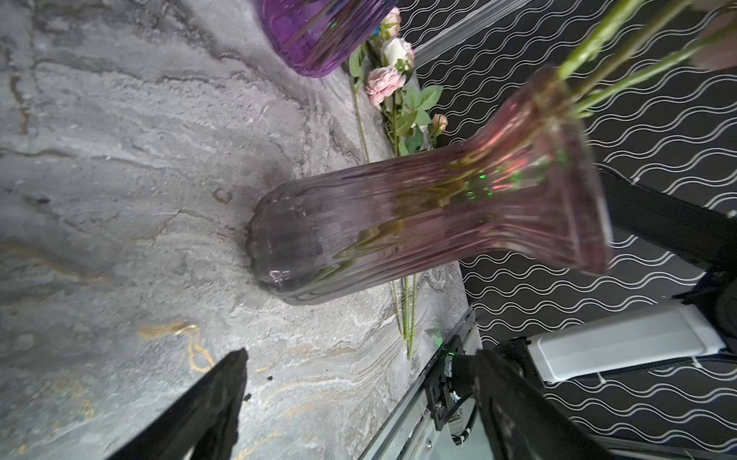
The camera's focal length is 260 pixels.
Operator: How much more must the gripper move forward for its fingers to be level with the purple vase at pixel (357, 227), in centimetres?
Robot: 7.7 centimetres in the pointing direction.
